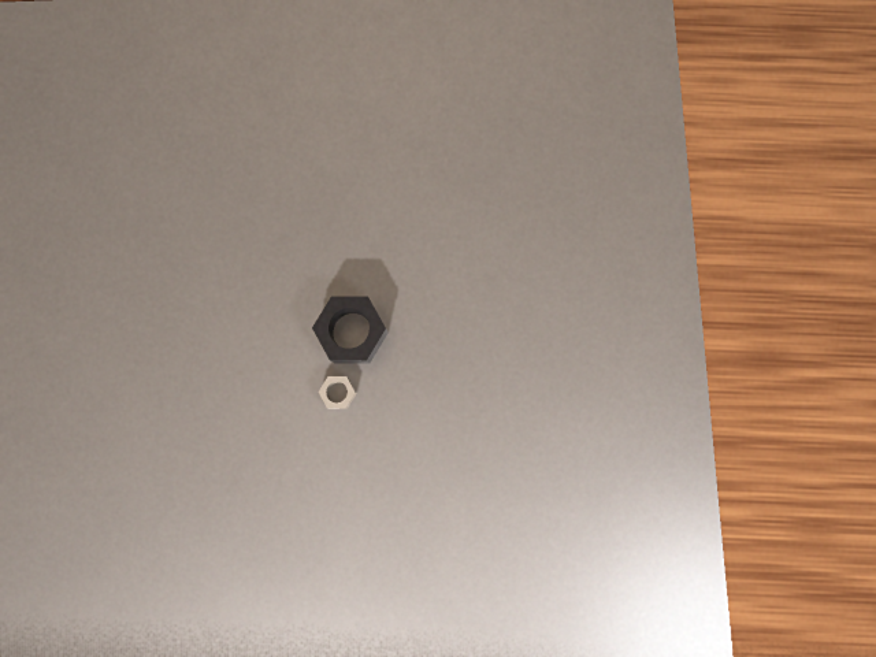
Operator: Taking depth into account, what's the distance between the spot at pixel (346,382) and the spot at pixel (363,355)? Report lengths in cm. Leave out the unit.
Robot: 1.4
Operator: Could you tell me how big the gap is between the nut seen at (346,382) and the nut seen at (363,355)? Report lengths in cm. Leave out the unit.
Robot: 0.6
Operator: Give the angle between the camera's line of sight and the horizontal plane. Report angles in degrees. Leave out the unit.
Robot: 82
